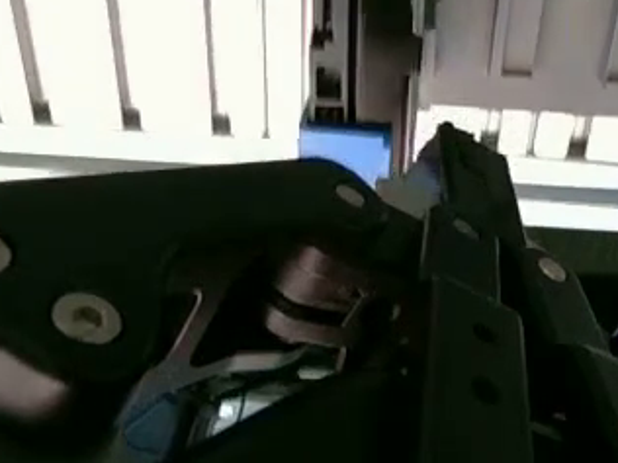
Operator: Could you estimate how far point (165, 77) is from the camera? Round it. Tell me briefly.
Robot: Somewhere near 13 inches.
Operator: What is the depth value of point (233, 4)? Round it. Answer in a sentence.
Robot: I'd estimate 13 inches.
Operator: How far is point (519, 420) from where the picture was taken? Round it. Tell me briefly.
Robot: Roughly 3 inches.
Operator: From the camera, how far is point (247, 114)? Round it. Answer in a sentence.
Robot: It's about 14 inches away.
